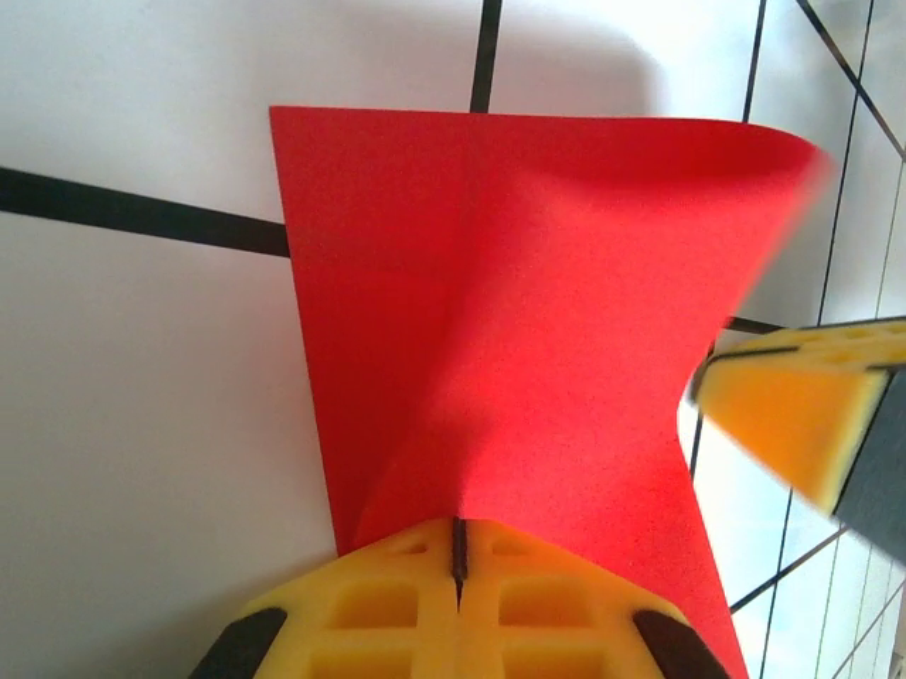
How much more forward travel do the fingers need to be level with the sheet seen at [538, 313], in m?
0.021 meters
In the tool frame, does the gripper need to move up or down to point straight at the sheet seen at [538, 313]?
Up
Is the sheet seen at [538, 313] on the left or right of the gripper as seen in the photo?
Right
